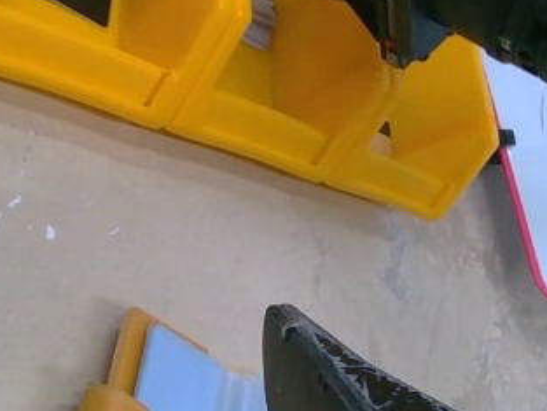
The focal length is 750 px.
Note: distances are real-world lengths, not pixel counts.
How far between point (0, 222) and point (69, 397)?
0.267 ft

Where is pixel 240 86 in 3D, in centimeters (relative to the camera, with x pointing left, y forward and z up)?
(2.2, 45.4, 7.1)

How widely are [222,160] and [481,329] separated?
0.273 m

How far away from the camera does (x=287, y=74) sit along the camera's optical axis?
0.470 m

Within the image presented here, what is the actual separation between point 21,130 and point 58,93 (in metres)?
0.026

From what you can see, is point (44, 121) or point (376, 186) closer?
point (44, 121)

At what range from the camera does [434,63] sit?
545 millimetres

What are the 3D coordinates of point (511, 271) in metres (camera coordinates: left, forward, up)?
(-0.191, 0.660, -0.054)

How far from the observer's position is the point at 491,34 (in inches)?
12.83

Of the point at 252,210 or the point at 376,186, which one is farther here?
the point at 376,186

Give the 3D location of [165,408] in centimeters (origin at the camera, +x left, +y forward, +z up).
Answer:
(4.9, 33.0, -9.0)

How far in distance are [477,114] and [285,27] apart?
14.0 cm

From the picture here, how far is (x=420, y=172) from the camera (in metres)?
0.495

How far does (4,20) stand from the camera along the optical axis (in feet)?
0.937

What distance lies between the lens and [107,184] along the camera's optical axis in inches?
14.26

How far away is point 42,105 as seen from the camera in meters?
0.345

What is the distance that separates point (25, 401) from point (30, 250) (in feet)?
0.212

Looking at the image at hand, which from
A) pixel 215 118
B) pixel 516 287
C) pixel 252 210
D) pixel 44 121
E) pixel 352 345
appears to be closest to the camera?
pixel 44 121

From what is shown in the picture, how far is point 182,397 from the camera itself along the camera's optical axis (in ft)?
1.123

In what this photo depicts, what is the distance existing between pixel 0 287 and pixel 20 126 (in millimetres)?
77

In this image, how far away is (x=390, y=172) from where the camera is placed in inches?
18.57

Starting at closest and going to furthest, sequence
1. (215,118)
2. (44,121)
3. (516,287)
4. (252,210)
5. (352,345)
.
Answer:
(44,121) < (215,118) < (252,210) < (352,345) < (516,287)
